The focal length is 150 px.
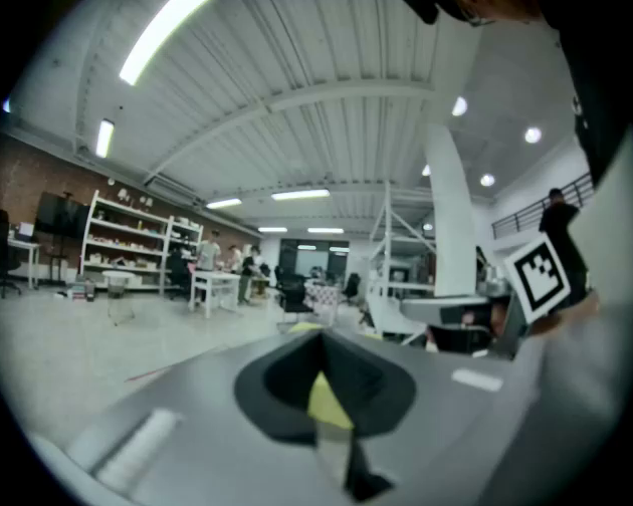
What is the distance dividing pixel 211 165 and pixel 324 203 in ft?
8.97

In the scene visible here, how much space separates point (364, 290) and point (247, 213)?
4982mm

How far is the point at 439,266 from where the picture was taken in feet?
3.35

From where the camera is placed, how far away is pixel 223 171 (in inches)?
102.81

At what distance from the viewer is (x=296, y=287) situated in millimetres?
2645

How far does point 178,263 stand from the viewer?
2946 mm

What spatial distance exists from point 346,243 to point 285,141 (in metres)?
3.99

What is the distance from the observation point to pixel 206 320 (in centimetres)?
208.1

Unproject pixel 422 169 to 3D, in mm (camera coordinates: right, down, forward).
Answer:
(1745, -1393, 2015)

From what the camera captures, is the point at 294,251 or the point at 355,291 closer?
the point at 355,291

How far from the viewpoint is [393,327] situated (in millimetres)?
1202

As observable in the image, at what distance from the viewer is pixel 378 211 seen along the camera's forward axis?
3945 mm

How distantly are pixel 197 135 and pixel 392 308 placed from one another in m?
3.74

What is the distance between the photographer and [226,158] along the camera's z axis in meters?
2.22

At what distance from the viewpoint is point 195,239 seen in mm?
3869

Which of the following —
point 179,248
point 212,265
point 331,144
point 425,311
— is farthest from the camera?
point 179,248

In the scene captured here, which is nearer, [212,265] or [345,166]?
[345,166]

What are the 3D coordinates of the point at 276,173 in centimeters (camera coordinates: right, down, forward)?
(-77.5, -156.5, 271.8)

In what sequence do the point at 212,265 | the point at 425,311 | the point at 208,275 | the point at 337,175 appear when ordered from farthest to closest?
the point at 212,265 → the point at 337,175 → the point at 208,275 → the point at 425,311

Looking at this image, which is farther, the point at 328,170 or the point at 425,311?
the point at 328,170

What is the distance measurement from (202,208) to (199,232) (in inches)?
31.99

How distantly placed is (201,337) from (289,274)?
1686 mm

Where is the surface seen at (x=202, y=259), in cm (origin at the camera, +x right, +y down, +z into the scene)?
(-246.1, 13.7, 282.7)
